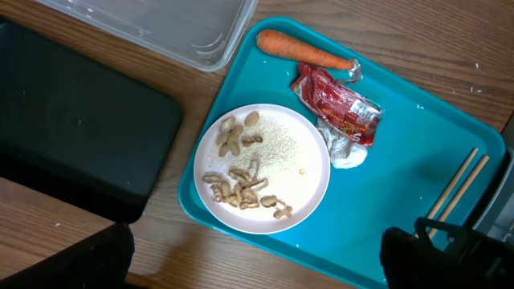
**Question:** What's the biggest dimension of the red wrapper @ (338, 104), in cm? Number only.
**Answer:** 12.2

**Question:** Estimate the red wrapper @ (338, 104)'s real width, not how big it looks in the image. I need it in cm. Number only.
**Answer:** 5.5

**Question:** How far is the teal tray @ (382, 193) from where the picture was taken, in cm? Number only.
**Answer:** 39.3

